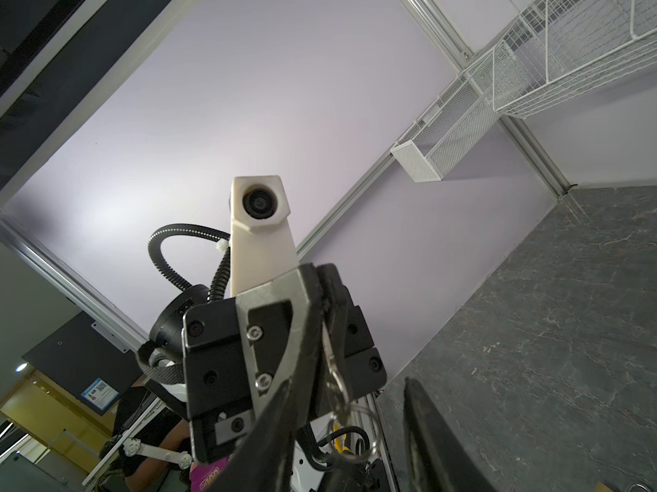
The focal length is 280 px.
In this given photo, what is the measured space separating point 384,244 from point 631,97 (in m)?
0.531

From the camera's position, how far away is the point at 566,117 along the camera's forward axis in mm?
564

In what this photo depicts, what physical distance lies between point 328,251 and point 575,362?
509 mm

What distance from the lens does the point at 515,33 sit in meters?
0.491

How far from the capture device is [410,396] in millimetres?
79

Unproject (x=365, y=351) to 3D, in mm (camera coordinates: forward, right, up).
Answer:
(160, 22, -57)

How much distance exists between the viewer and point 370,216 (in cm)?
70.2

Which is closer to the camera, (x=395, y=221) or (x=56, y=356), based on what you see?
(x=395, y=221)

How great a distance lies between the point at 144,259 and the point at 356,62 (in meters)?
0.682

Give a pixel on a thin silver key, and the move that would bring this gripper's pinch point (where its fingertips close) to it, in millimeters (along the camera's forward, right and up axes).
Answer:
(329, 349), offset (6, -6, 12)

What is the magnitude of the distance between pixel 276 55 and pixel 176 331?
651 mm

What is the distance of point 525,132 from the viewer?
67.2 centimetres

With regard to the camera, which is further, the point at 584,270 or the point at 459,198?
the point at 459,198

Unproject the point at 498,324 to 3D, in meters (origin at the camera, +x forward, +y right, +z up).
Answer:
(0.552, 0.354, -0.153)

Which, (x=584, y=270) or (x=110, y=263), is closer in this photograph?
(x=584, y=270)

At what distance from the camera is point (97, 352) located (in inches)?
31.08

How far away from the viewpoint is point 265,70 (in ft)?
2.155

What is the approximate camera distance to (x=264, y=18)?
25.33 inches
